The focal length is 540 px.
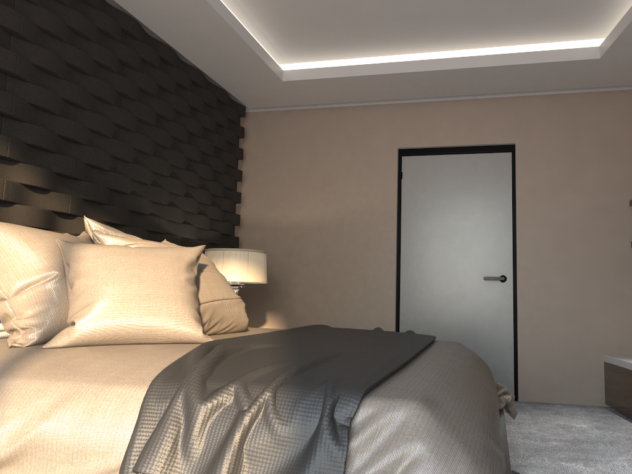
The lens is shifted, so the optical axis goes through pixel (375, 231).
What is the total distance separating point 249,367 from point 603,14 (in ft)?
11.0

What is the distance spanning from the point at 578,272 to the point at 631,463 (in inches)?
72.2

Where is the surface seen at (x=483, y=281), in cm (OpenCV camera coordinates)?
(89, 41, 451)

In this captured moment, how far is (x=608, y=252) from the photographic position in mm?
4270

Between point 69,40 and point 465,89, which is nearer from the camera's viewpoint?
point 69,40

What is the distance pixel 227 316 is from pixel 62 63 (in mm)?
1664

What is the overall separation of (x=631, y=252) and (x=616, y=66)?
141 centimetres

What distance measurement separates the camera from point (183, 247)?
212 centimetres

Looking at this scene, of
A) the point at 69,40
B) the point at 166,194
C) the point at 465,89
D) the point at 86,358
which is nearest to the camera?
the point at 86,358

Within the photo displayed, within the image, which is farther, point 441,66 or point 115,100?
point 441,66

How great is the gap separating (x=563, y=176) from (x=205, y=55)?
2.91m

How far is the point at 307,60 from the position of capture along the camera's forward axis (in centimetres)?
438

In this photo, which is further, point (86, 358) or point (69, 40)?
point (69, 40)

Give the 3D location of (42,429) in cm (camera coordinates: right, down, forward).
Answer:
(-82, 49, 134)

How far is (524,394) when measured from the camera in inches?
168

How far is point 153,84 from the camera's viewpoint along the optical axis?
3.58 metres

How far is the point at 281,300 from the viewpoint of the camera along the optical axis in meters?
4.82

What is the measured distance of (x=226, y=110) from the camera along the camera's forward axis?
4638 mm

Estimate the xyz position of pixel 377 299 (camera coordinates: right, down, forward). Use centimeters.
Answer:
(1, 58, 463)

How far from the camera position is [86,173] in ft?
9.89

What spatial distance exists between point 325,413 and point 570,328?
349cm

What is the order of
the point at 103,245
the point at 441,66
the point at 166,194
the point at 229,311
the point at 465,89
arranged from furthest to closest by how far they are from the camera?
1. the point at 465,89
2. the point at 441,66
3. the point at 166,194
4. the point at 229,311
5. the point at 103,245

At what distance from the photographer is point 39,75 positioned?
8.90 ft
